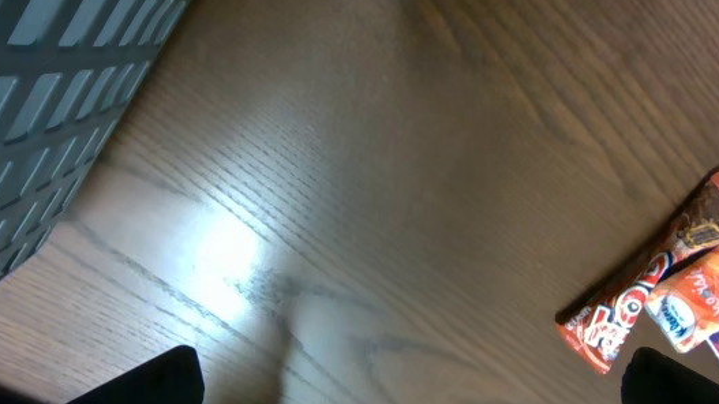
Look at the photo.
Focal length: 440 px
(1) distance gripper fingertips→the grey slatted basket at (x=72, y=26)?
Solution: 145 millimeters
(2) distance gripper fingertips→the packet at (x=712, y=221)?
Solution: 321 millimeters
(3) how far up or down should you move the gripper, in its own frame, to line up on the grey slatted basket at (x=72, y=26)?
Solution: up 65 millimeters
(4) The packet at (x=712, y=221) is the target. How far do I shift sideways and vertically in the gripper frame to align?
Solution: right 223 millimeters; down 74 millimeters
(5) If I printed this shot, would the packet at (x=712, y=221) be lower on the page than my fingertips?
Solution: no
